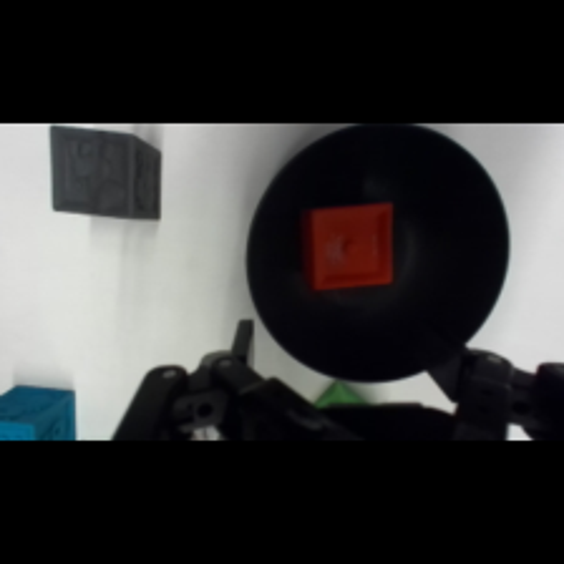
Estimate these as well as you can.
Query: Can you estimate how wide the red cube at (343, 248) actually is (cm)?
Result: 6.1 centimeters
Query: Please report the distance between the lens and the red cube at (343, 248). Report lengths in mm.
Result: 222 millimeters
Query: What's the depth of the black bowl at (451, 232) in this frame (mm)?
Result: 234 millimeters
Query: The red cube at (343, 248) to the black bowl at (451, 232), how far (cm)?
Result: 8.7 centimeters
